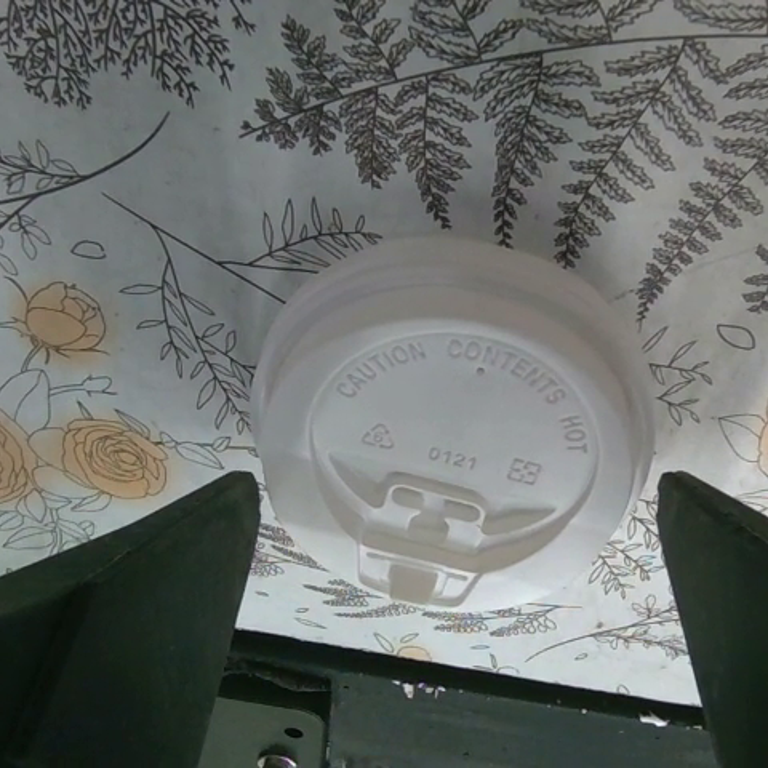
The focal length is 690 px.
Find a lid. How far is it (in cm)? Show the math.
Position in the image: (450, 404)
Edge pixels: (255, 424), (650, 424)
Size in the image = 650 - 255 = 395 px
Physical size ~ 8.1 cm
Depth = focal length * physical size / size in the image = 690 * 8.1 / 395 = 14.1 cm
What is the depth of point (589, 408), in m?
0.131
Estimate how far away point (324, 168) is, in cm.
12.6
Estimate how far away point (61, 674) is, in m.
0.076
